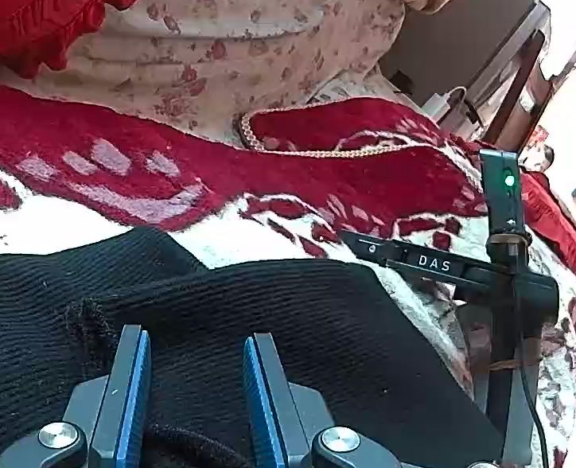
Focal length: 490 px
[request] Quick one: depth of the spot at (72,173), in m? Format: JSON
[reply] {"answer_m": 0.205}
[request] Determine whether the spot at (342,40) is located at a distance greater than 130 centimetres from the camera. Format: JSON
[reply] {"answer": false}
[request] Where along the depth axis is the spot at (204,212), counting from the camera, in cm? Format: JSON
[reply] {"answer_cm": 25.0}
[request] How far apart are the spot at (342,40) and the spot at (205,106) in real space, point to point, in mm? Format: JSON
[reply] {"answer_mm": 336}
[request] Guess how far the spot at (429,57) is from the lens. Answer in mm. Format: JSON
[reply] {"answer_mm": 1120}
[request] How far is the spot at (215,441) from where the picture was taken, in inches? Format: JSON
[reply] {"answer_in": 4.5}
